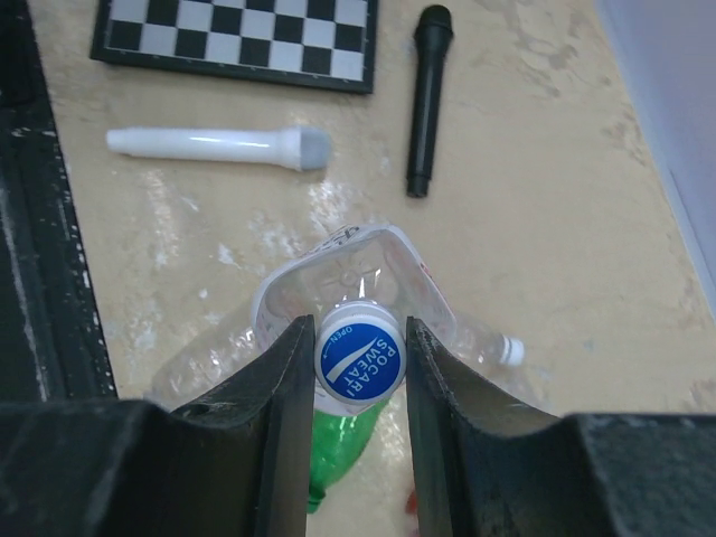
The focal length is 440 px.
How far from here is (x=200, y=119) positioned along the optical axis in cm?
50.0

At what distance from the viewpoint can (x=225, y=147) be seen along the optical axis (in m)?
0.466

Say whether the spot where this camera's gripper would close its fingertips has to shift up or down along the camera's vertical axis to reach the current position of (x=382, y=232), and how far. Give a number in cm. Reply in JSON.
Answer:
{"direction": "up", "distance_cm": 3.6}

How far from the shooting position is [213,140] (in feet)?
1.527

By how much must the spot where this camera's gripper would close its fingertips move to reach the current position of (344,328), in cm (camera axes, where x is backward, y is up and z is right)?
(1.8, 0.2, -0.5)

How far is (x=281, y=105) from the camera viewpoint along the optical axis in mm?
516

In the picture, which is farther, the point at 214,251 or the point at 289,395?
the point at 214,251

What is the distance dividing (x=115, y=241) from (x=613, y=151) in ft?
2.013

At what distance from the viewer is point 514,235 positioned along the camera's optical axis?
1.748 ft

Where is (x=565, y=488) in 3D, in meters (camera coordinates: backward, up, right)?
(-0.030, -0.015, 0.014)

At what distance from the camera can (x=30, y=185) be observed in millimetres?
461

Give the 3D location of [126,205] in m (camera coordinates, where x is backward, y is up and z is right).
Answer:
(-0.475, 0.076, -0.261)

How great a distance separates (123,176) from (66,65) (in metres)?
0.145

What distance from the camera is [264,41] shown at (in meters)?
0.502

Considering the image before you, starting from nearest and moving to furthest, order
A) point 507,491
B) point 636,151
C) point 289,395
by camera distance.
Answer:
point 507,491 < point 289,395 < point 636,151

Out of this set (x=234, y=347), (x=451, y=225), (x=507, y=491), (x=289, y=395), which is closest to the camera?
(x=507, y=491)

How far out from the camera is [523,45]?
575 mm

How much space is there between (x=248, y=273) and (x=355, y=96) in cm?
24.7

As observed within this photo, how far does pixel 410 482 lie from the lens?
50 mm

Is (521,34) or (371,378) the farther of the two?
(521,34)

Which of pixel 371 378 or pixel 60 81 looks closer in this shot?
pixel 371 378

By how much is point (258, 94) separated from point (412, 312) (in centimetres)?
43.1

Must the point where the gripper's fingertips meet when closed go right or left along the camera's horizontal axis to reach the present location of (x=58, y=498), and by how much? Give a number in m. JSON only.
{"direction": "left", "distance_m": 0.020}

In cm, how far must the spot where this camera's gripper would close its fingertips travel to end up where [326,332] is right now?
2.1

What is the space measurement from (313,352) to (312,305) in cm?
5.0

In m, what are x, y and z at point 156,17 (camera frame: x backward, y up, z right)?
(-0.489, 0.290, -0.237)

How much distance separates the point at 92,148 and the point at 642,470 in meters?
0.572
